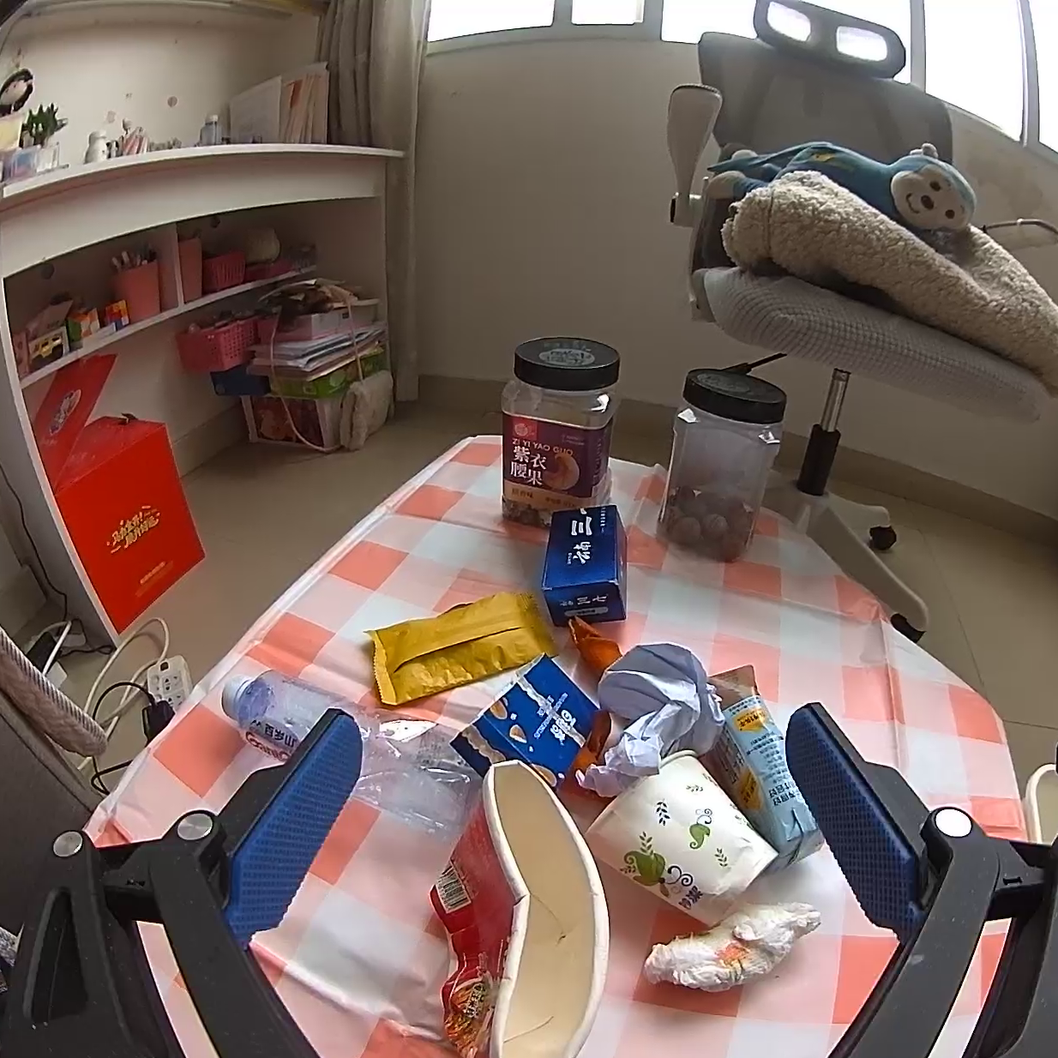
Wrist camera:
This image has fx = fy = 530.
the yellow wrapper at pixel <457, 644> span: 134 mm
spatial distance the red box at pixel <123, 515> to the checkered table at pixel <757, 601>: 945 mm
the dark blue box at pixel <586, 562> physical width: 62 mm
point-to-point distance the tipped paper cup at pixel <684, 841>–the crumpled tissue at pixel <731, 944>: 61 mm
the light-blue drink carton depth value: 259 mm
